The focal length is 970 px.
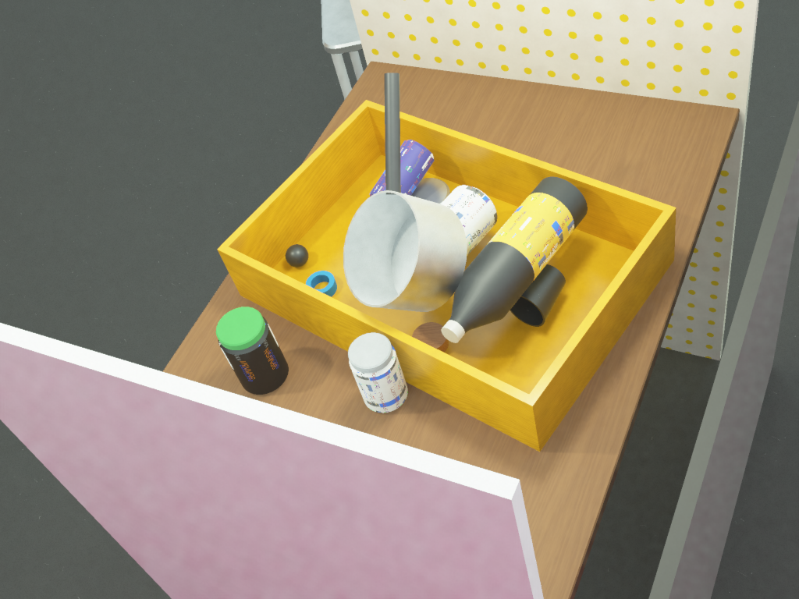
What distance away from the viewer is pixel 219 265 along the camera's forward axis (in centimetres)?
282.5

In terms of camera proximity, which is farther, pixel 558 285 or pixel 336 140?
pixel 336 140

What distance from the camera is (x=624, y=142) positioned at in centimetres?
172.2

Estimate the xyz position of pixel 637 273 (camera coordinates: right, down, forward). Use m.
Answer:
(0.346, -0.038, 1.416)

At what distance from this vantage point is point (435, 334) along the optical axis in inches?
59.30

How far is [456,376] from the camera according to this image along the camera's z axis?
4.462ft

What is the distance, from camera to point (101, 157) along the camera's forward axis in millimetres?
3250

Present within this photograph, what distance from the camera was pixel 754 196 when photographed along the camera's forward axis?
8.524ft

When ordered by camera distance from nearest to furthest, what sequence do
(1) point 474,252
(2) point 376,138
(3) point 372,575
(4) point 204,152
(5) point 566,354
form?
(3) point 372,575
(5) point 566,354
(1) point 474,252
(2) point 376,138
(4) point 204,152

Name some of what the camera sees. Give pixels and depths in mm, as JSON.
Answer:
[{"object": "jar", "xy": [378, 372], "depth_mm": 1382}, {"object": "pot", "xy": [395, 237], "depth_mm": 1518}]

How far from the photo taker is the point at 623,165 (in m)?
1.687

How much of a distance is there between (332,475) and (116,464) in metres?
0.416

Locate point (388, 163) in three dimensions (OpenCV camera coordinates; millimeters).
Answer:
(-16, -196, 1398)

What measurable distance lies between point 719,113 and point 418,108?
21.88 inches

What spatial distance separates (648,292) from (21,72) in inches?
116.23

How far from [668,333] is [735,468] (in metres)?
0.598

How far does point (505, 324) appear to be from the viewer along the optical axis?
59.74 inches

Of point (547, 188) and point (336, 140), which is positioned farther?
point (336, 140)
